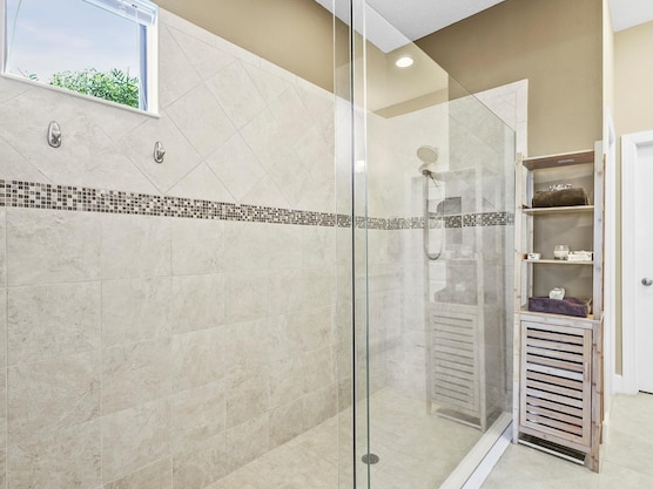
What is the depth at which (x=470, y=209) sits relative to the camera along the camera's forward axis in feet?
5.84

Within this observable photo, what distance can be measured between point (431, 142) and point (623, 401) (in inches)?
97.0

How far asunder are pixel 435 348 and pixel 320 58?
6.21ft

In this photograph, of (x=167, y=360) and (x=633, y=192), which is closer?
(x=167, y=360)

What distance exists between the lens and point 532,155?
90.8 inches

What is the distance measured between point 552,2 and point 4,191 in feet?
9.66

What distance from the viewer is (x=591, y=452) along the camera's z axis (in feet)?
5.84

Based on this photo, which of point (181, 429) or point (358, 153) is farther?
point (181, 429)

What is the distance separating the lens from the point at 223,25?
184 cm

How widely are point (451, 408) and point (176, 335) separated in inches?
47.8

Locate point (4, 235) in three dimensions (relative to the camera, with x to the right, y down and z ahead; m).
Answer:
(-1.01, -0.03, 1.21)

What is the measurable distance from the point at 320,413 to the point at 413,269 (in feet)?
4.52

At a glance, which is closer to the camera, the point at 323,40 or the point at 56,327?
the point at 56,327

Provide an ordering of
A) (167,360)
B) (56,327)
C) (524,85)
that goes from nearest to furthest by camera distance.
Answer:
(56,327)
(167,360)
(524,85)

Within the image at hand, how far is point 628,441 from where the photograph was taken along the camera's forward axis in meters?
2.02

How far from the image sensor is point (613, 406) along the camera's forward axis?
2.47 metres

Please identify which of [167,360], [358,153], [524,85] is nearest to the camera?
[358,153]

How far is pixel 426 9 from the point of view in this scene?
2.54 metres

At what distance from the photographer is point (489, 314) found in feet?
6.43

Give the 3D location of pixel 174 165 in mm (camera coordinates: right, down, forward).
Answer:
(-643, -333, 1622)

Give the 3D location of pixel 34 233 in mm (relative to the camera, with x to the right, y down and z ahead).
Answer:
(-956, -34, 1268)

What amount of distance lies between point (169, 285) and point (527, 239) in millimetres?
2002

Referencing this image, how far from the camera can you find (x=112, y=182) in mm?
1438
